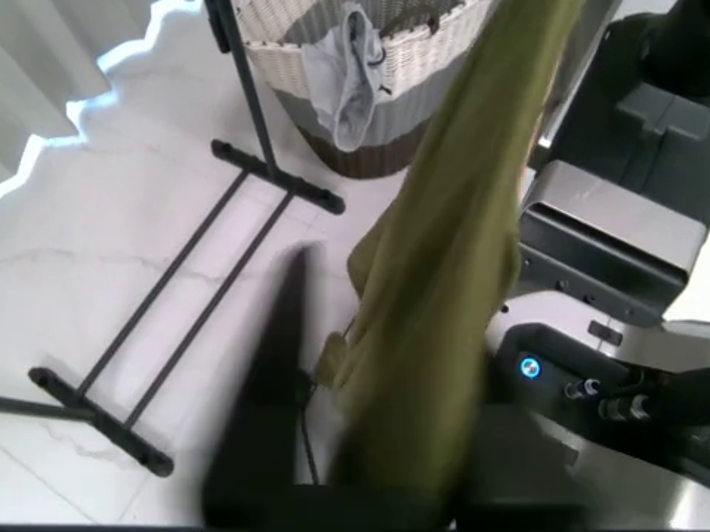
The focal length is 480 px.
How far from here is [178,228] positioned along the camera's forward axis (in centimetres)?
121.4

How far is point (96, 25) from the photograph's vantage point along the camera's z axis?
1.304 m

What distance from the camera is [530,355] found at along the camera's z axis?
41.1 cm

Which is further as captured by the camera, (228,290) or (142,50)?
(142,50)

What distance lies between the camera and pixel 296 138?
1310mm

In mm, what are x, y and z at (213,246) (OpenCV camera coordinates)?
(-356, -50, 1192)

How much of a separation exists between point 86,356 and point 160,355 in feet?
0.595

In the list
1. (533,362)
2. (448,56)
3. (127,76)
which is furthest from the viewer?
(127,76)

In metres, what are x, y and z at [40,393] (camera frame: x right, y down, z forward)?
(-0.729, 0.298, 1.055)

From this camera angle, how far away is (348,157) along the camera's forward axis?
114.8 cm

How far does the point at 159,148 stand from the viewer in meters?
1.308

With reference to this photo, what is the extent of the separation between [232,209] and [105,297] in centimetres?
38.5

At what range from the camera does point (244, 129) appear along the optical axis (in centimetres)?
132.6

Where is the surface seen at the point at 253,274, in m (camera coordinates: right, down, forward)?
(-0.248, 0.020, 1.163)

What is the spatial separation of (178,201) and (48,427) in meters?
0.620

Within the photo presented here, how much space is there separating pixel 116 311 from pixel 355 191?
2.187ft

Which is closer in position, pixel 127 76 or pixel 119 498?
pixel 119 498

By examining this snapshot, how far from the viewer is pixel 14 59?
1.086m

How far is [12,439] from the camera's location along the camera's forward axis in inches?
39.87

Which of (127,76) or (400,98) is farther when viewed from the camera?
(127,76)

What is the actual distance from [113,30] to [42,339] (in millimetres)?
909

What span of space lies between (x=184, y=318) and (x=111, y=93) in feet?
2.493

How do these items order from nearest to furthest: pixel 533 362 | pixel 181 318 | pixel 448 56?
1. pixel 533 362
2. pixel 448 56
3. pixel 181 318
